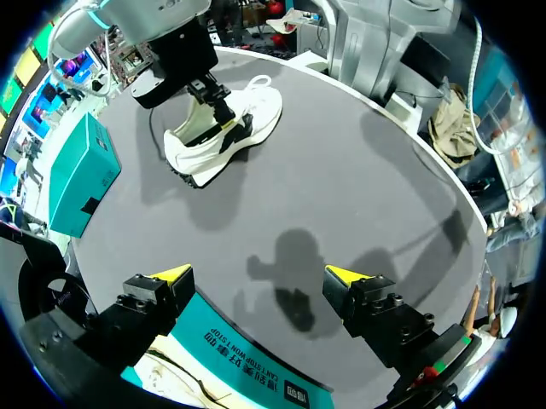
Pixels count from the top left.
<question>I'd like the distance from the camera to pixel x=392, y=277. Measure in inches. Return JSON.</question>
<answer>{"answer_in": 10.4}</answer>
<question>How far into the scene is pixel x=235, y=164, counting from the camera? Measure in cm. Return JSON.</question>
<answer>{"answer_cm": 36.2}</answer>
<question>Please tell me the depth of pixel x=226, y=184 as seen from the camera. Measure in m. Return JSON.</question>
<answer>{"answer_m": 0.350}</answer>
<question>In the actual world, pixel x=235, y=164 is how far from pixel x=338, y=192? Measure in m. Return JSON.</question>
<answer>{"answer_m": 0.213}</answer>
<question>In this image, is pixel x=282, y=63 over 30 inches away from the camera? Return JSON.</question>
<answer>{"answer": false}</answer>
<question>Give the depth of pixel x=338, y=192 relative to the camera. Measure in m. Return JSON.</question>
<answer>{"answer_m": 0.326}</answer>
